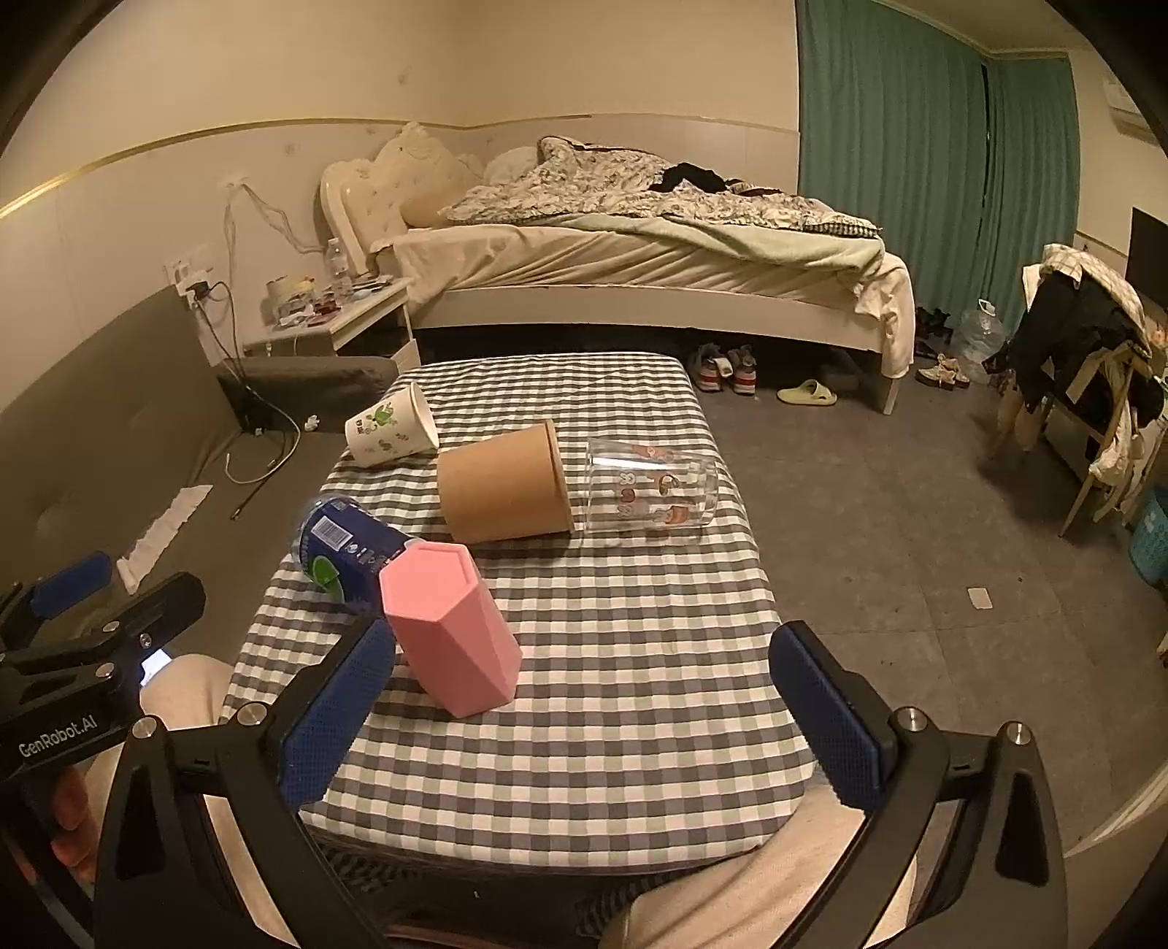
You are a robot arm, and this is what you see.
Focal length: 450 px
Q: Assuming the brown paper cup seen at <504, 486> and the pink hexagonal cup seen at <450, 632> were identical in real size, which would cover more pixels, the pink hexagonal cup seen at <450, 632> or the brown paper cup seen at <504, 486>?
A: The pink hexagonal cup
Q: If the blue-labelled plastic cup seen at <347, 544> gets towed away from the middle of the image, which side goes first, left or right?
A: Left
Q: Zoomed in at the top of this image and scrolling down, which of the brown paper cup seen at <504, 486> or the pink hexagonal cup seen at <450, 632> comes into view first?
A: The brown paper cup
